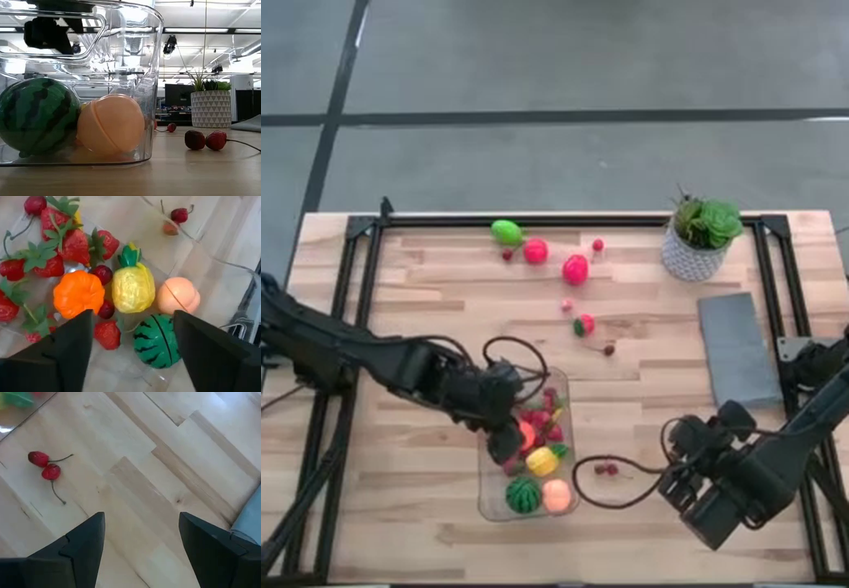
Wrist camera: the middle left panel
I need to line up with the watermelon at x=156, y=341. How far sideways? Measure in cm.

3.2 cm to the right

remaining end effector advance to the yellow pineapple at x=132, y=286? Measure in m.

0.096 m

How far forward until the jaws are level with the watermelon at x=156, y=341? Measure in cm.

7.7 cm

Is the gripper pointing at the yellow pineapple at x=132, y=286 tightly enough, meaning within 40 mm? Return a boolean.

true

